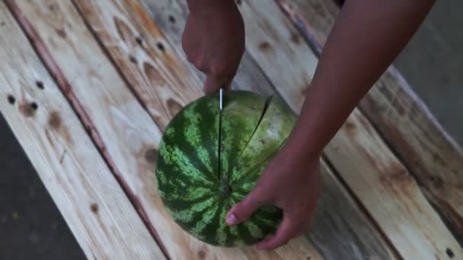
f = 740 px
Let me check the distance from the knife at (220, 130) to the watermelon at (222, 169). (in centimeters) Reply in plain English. In the real scene, the knife at (220, 130) and the watermelon at (222, 169) are separated by 6.0cm, point to point.
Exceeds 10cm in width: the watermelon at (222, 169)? Yes.
